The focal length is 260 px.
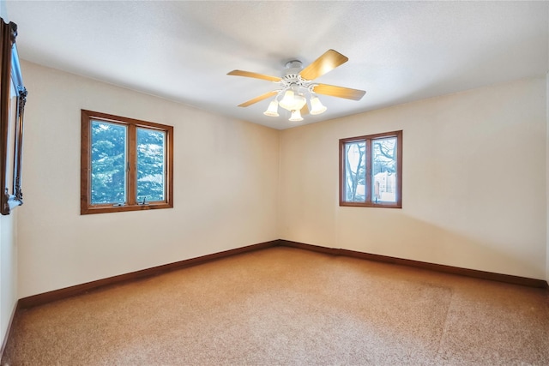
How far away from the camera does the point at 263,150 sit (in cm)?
508

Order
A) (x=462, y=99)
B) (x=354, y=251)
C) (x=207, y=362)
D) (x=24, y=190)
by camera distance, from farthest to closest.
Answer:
(x=354, y=251), (x=462, y=99), (x=24, y=190), (x=207, y=362)

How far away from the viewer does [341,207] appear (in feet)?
14.7

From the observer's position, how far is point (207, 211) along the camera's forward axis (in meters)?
4.10

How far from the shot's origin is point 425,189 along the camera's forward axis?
3.65m

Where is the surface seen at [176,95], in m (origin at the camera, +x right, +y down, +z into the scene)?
(-1.31, -1.17, 3.45)

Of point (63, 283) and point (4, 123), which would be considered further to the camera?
point (63, 283)

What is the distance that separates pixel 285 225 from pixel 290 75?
3.46 meters

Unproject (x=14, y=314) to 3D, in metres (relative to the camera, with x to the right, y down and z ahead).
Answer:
(-2.26, 1.14, 2.25)

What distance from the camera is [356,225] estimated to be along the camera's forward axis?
4301 millimetres

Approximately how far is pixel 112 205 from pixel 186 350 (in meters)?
2.08

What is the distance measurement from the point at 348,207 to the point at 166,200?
2.89 metres

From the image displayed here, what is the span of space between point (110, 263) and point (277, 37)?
3.05 metres

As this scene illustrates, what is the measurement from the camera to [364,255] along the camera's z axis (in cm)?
418

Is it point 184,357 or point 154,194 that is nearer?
point 184,357

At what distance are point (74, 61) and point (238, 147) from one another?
252 centimetres

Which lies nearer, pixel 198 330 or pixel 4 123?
pixel 4 123

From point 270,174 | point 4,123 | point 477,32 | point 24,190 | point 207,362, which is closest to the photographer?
point 4,123

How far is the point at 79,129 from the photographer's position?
2.83 meters

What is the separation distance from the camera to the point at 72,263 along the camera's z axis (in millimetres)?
2770

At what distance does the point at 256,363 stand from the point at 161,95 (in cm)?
326

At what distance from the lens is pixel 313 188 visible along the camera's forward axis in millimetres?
4855

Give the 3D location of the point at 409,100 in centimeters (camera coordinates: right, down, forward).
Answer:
(192, -117, 368)
